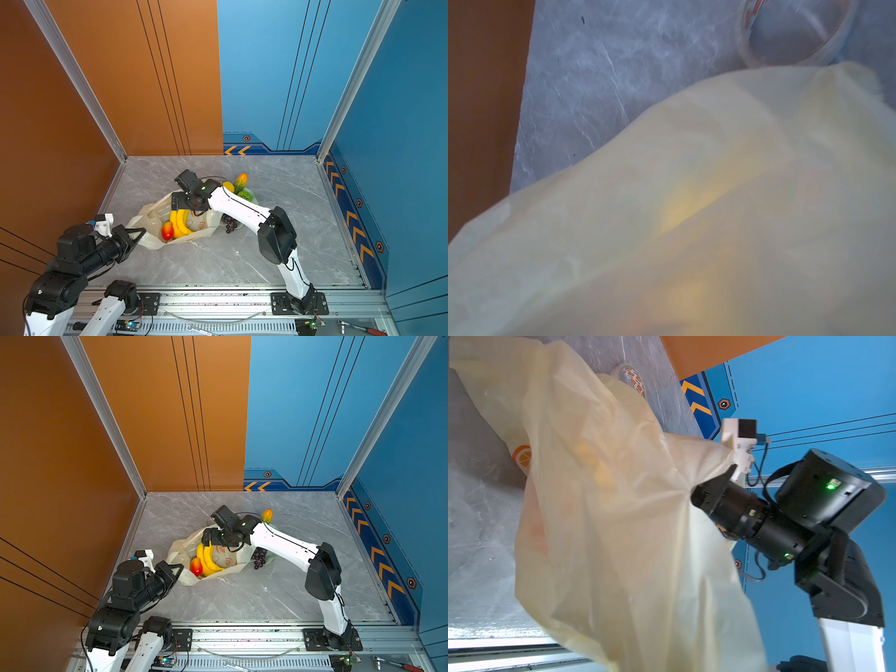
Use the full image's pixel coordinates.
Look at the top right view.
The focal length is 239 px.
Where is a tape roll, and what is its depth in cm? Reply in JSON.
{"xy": [797, 25], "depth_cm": 21.4}
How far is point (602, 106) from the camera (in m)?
0.317
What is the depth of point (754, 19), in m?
0.229
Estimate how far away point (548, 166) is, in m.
0.364
